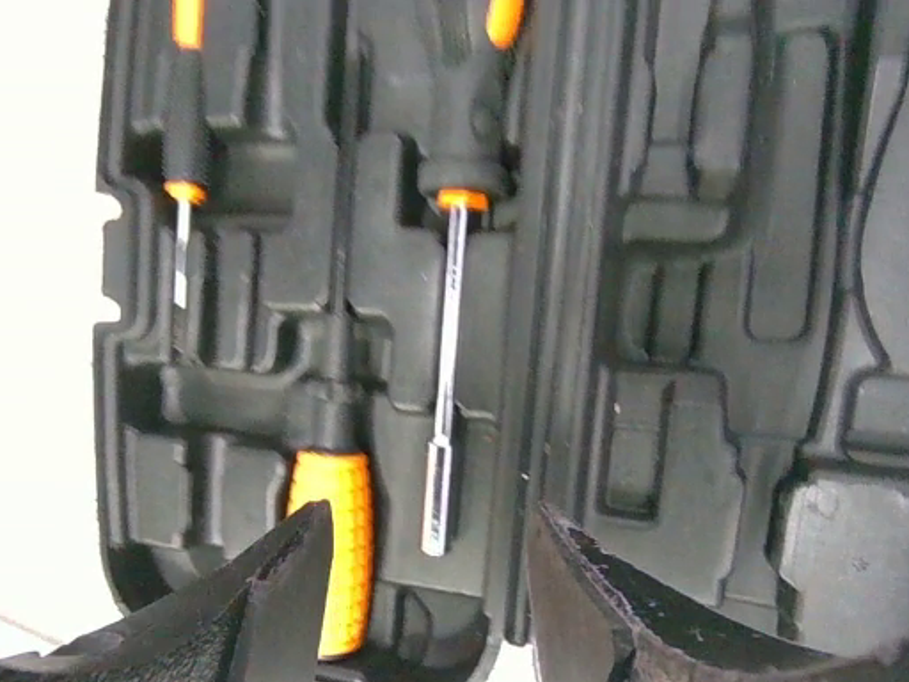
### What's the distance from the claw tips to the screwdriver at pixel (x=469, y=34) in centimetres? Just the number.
12.6

